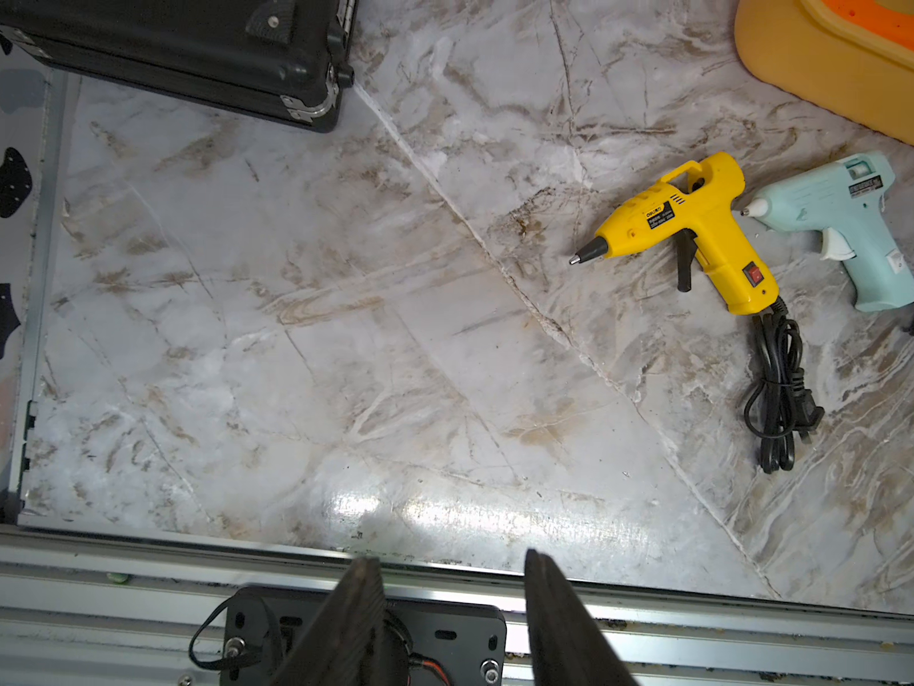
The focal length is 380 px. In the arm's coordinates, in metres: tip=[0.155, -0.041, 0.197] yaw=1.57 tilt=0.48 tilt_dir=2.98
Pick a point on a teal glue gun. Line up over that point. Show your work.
Teal glue gun: at (829, 201)
Spot straight below the gripper: (434, 432)
Error right in the picture ≈ 0.282 m
Error up in the picture ≈ 0.154 m
Picture right, in the arm's axes = (cos(yaw), sin(yaw)) = (cos(1.57), sin(1.57)) = (0.001, 1.000)
Picture up, in the arm's axes = (-sin(yaw), cos(yaw)) = (-1.000, 0.001)
Move = error right * picture right + error up * picture up = 0.282 * (0.001, 1.000) + 0.154 * (-1.000, 0.001) = (-0.154, 0.282) m
Target = tip + move = (0.155, -0.041) + (-0.154, 0.282) = (0.001, 0.241) m
Distance to move = sqrt((-0.154)^2 + 0.282^2) = 0.321 m
Lined up before moving (within 0.02 m)? 0.321 >= 0.02, so no
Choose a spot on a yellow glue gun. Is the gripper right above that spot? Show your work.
Yellow glue gun: at (662, 212)
Spot straight below the gripper: (434, 432)
Error right in the picture ≈ 0.157 m
Error up in the picture ≈ 0.144 m
Picture right, in the arm's axes = (cos(yaw), sin(yaw)) = (cos(1.57), sin(1.57)) = (0.001, 1.000)
Picture up, in the arm's axes = (-sin(yaw), cos(yaw)) = (-1.000, 0.001)
Move = error right * picture right + error up * picture up = 0.157 * (0.001, 1.000) + 0.144 * (-1.000, 0.001) = (-0.144, 0.157) m
Target = tip + move = (0.155, -0.041) + (-0.144, 0.157) = (0.011, 0.116) m
Distance to move = sqrt((-0.144)^2 + 0.157^2) = 0.213 m
Lined up (within 0.02 m)? 0.213 >= 0.02, so no
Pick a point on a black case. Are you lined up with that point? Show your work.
Black case: at (254, 58)
Spot straight below the gripper: (434, 432)
Error right in the picture ≈ -0.102 m
Error up in the picture ≈ 0.212 m
Picture right, in the arm's axes = (cos(yaw), sin(yaw)) = (cos(1.57), sin(1.57)) = (0.001, 1.000)
Picture up, in the arm's axes = (-sin(yaw), cos(yaw)) = (-1.000, 0.001)
Move = error right * picture right + error up * picture up = -0.102 * (0.001, 1.000) + 0.212 * (-1.000, 0.001) = (-0.212, -0.102) m
Target = tip + move = (0.155, -0.041) + (-0.212, -0.102) = (-0.057, -0.143) m
Distance to move = sqrt((-0.212)^2 + (-0.102)^2) = 0.235 m
Lined up (within 0.02 m)? 0.235 >= 0.02, so no
